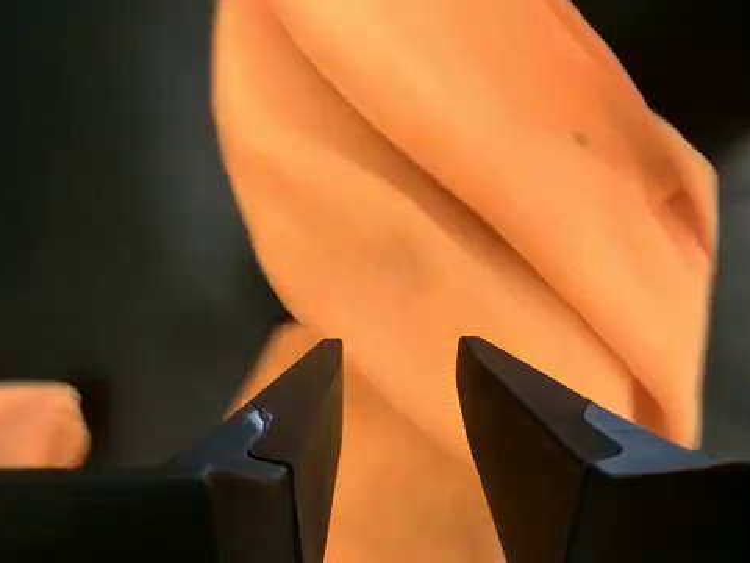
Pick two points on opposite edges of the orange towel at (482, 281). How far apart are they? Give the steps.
Actual span ≈ 15.7 cm
Edge pixels: (271, 281), (710, 281)
Apparent span = 710 - 271 = 439 px
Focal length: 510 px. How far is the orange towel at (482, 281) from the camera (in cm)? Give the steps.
Depth = focal length × actual span / apparent span = 510 × 15.7 / 439 = 18.2 cm
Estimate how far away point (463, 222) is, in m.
0.167
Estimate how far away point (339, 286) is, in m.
0.165
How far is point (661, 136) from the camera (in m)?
0.185
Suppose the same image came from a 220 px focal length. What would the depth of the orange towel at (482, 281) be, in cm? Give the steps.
Depth = focal length × actual span / apparent span = 220 × 15.7 / 439 = 7.9 cm
